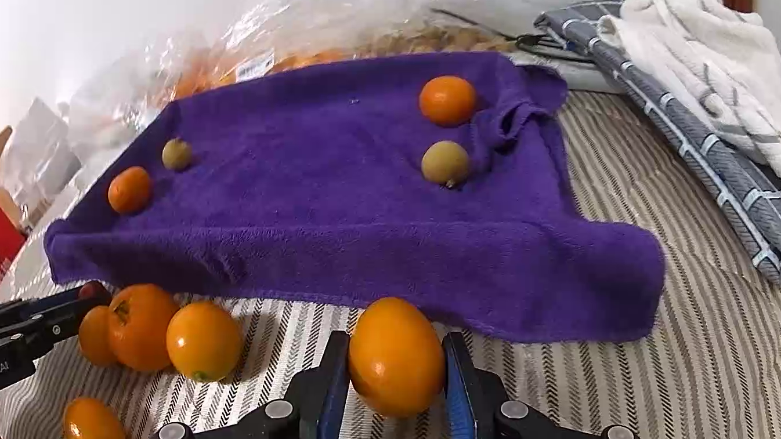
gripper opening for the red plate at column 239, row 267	not in this picture
